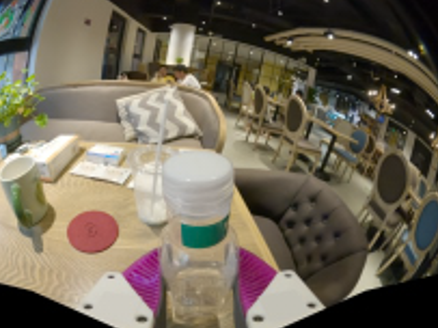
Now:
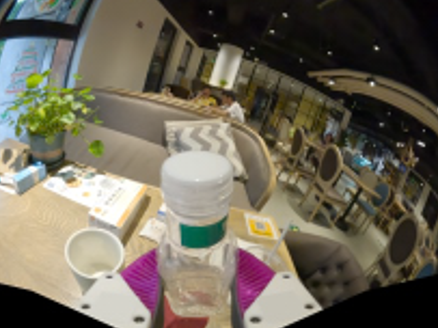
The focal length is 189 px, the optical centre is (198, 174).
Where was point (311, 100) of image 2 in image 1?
[272, 63]
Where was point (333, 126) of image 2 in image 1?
[299, 85]
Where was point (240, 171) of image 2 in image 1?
[193, 128]
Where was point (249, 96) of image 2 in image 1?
[208, 69]
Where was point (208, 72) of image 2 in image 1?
[164, 54]
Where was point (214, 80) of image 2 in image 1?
[170, 60]
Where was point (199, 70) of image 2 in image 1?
[155, 53]
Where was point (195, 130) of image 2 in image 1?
[143, 99]
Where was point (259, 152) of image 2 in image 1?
[210, 107]
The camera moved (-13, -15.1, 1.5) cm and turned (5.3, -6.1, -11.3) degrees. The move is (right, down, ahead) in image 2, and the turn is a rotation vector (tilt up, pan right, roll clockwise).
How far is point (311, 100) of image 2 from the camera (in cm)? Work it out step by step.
In image 1: (272, 63)
Lens distortion: too large to triangulate
Depth by eye: about 522.6 cm
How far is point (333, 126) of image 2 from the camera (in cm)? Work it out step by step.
In image 1: (299, 85)
Lens distortion: too large to triangulate
Depth by eye: about 520.6 cm
